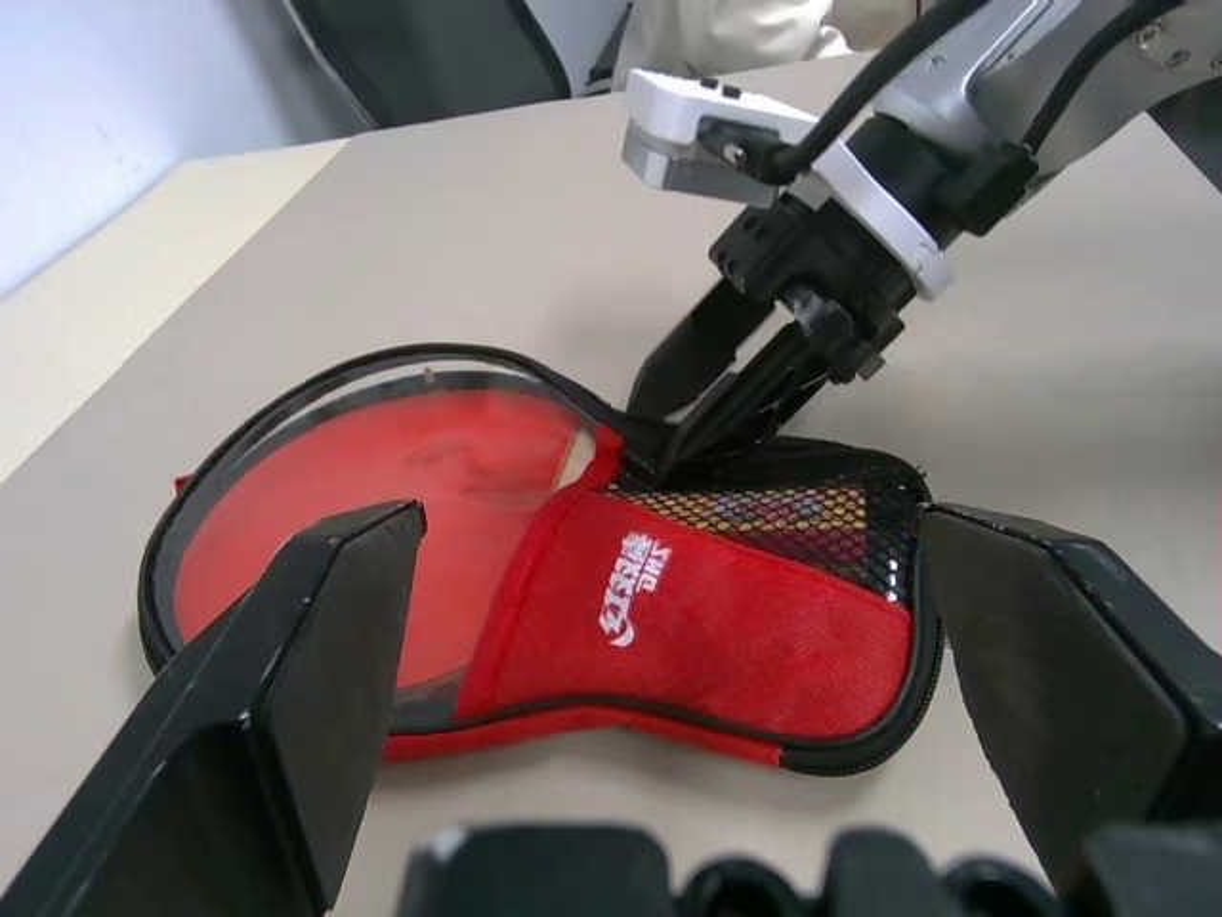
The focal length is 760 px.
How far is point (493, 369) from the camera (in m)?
0.34
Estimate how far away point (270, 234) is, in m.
0.55
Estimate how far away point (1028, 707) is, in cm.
7.7
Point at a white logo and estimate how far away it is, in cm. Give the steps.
Location: (642, 558)
Edge pixels: (609, 634), (650, 538)
Apparent size = sqrt((650 - 609)^2 + (634 - 538)^2) = 104 px
Actual size ≈ 3.2 cm
Distance from the camera = focal length * actual size / apparent size = 760 * 3.2 / 104 = 23.4 cm
